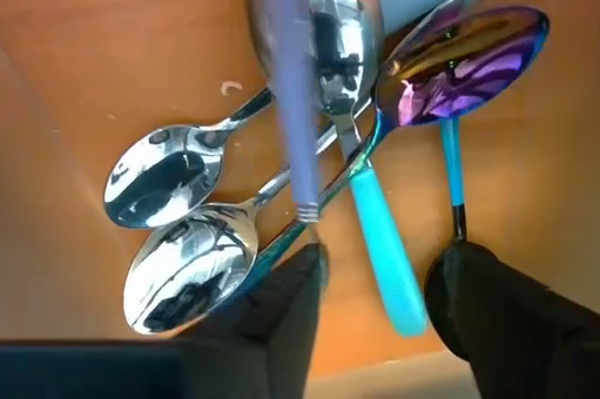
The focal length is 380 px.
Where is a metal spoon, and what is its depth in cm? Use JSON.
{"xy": [164, 174], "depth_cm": 12.3}
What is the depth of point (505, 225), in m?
0.181
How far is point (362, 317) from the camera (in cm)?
20.5
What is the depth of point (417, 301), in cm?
18.3
